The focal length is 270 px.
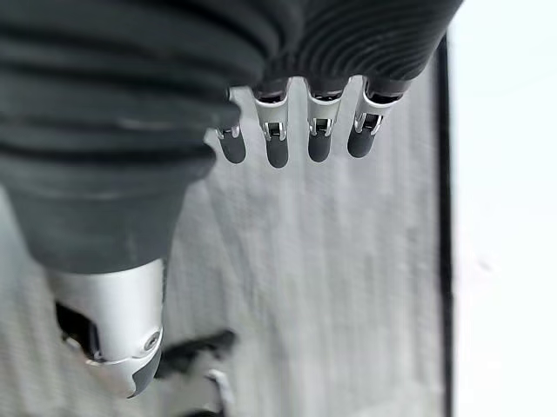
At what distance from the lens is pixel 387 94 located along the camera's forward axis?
11.3 cm

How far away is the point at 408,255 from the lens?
730 mm

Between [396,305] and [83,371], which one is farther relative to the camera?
[396,305]

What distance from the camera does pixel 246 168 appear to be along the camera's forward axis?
2.082 ft

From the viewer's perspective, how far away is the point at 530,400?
53.8 centimetres

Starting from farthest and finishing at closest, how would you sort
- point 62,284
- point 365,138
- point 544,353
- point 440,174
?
point 440,174 → point 544,353 → point 365,138 → point 62,284

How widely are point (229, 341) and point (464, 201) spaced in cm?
62.2

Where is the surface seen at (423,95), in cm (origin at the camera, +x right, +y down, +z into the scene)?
(39.9, -31.1, 69.2)

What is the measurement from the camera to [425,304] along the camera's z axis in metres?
0.748

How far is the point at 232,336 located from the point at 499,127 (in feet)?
2.303

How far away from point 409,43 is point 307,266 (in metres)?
0.629

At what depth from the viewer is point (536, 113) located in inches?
18.36

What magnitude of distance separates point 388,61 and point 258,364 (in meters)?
0.702

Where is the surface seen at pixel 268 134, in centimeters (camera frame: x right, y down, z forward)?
(0.3, -5.0, 16.0)

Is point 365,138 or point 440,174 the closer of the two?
point 365,138

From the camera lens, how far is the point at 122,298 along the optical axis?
65mm

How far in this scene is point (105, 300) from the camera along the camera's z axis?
62mm

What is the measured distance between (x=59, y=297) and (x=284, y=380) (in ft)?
2.390

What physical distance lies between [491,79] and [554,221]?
0.947 ft

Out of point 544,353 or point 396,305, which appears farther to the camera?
point 396,305

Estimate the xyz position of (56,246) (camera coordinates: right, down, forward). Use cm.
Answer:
(-3.7, 0.5, 5.0)

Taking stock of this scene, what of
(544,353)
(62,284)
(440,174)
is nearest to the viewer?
(62,284)

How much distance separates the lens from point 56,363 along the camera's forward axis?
57.2 cm
